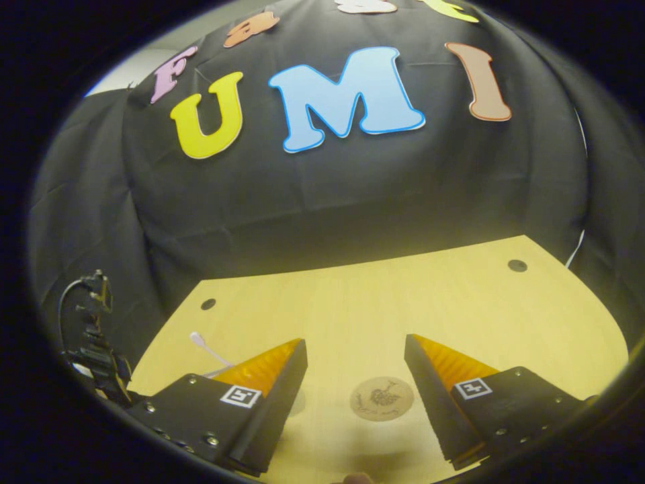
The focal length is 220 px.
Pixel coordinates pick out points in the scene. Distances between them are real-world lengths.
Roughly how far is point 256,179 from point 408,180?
387mm

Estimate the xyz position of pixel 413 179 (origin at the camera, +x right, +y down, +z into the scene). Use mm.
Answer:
(206, -166, 446)

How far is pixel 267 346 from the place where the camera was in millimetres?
332

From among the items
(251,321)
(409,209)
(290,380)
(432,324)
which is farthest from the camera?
(409,209)

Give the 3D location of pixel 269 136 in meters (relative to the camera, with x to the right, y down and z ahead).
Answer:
(-0.143, -0.306, 0.481)

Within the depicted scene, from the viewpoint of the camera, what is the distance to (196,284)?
2.280 feet

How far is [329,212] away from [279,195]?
14.2cm

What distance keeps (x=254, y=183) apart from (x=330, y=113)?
0.28 meters

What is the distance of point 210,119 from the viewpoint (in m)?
0.48

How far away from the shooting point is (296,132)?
18.22 inches

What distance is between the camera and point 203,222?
60.2 centimetres

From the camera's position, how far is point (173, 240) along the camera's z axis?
0.63 meters

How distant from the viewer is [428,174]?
430 millimetres

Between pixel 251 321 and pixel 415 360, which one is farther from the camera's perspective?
pixel 251 321

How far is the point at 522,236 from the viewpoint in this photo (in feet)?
1.42

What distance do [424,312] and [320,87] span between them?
0.59 metres

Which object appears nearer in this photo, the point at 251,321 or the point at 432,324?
the point at 432,324
